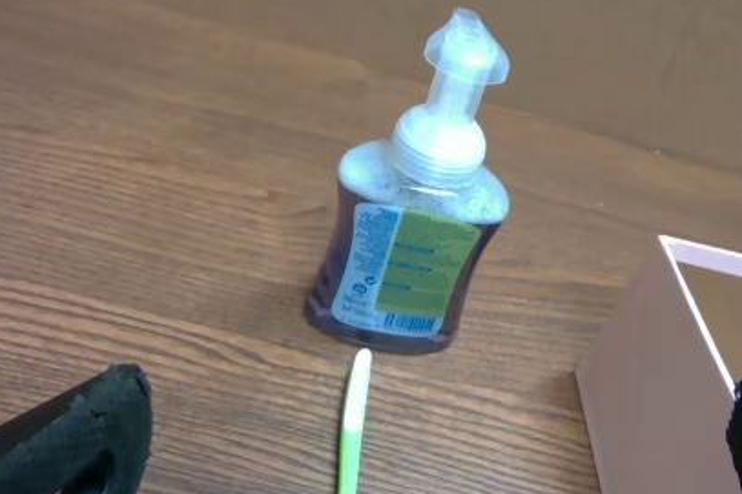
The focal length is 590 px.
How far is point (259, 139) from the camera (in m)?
0.439
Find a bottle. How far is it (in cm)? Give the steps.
Pixel: (420, 194)
Edge pixels: (350, 151), (503, 217)
Span in the image = √((503 - 350)² + (217 - 151)²) = 167 px
Real span ≈ 7.5 cm
Depth = focal length × real span / span in the image = 590 × 7.5 / 167 = 26.5 cm
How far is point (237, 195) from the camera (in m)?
0.379
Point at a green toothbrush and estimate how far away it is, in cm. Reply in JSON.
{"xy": [360, 374], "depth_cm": 28.3}
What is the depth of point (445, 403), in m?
0.294
